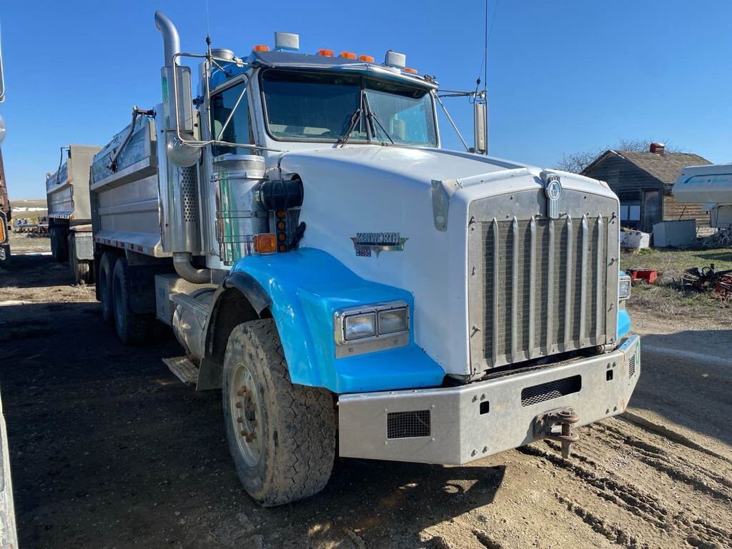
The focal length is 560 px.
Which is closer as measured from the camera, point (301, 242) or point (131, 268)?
point (301, 242)

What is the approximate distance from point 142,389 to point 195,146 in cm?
292

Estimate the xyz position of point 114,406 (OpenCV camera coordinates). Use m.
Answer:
(-2.38, 1.25, 5.27)

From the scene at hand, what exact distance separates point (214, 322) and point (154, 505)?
1247 mm

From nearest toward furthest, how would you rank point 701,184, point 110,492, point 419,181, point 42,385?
point 419,181 → point 110,492 → point 42,385 → point 701,184

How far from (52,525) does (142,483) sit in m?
0.59

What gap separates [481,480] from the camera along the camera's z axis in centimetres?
362

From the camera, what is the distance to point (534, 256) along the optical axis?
3.00 meters

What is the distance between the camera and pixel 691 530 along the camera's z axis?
3.04 metres

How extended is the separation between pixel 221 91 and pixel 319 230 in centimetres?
196

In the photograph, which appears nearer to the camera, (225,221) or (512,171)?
(512,171)

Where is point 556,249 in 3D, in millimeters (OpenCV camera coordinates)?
(1064, -138, 3113)

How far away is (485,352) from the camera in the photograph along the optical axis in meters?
2.87

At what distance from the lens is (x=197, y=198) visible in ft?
17.3

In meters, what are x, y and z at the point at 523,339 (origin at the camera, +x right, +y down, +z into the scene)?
(0.86, 0.36, 3.03)

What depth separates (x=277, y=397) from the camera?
303 centimetres

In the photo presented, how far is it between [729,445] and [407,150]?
318 centimetres

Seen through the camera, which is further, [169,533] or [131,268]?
[131,268]

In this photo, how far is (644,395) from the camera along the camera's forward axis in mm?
5094

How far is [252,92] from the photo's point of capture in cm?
437

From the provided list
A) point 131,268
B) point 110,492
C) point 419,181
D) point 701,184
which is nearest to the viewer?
point 419,181

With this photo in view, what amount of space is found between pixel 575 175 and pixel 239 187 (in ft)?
7.46

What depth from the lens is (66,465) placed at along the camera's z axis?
407cm
